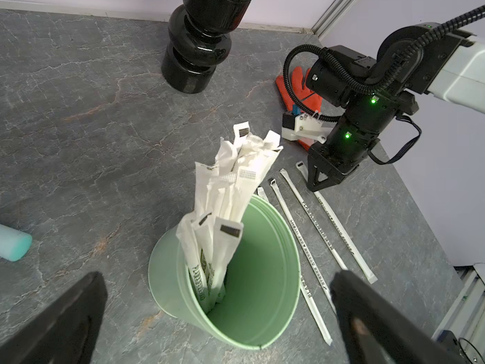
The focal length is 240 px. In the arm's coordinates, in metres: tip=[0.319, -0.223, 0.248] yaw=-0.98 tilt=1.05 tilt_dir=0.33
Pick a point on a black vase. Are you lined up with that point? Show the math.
Black vase: at (210, 13)
Going straight down, the gripper lands at: (136, 292)
Error right in the image ≈ 0.025 m
Error up in the image ≈ 0.287 m
Image right, in the arm's axes = (cos(yaw), sin(yaw)) = (cos(-0.98), sin(-0.98)) = (0.557, -0.830)
Image up, in the arm's axes = (-sin(yaw), cos(yaw)) = (0.830, 0.557)
Move = error right · image right + error up · image up = 0.025 · (0.557, -0.830) + 0.287 · (0.830, 0.557) = (0.252, 0.139) m
Goal = tip + move = (0.319, -0.223) + (0.252, 0.139) = (0.571, -0.084) m
Distance to move = √(0.252² + 0.139²) = 0.288 m
Lined up (within 0.02 m)? 0.288 ≥ 0.02, so no
